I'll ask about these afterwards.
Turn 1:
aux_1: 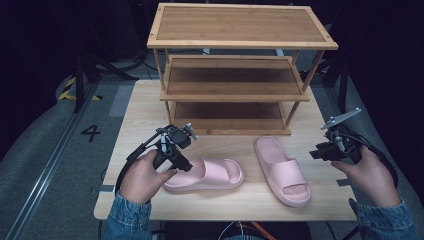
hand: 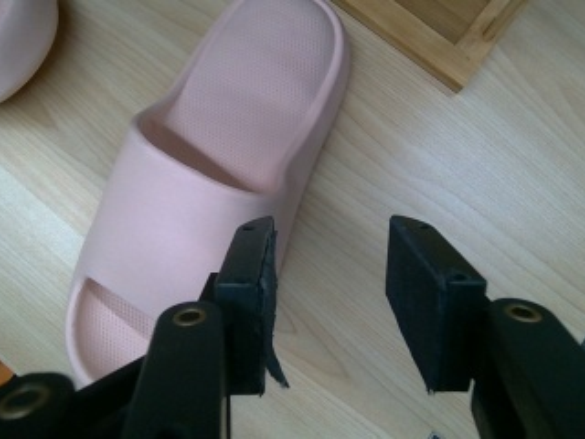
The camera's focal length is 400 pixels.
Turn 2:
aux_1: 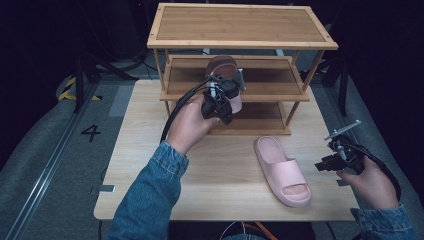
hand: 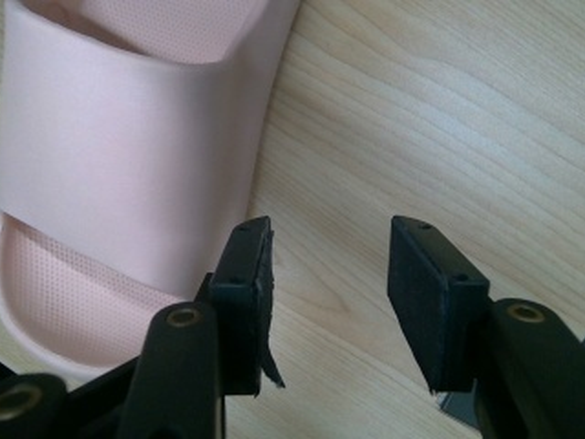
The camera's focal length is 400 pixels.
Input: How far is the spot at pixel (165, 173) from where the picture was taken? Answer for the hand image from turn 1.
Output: 6.5 inches
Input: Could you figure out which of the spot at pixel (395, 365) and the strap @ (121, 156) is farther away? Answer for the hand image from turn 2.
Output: the spot at pixel (395, 365)
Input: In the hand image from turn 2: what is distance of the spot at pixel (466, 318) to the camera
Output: 2.8 inches
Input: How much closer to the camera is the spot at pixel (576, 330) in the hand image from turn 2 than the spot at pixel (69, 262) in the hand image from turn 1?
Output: 2.0 inches
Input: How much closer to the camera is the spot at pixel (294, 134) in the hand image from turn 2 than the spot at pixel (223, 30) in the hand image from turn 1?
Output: 1.4 inches
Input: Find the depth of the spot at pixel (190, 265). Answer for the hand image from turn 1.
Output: 6.7 inches
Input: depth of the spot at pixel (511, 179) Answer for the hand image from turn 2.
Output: 7.5 inches
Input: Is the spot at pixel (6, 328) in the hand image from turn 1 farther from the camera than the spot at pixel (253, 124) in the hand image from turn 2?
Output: yes
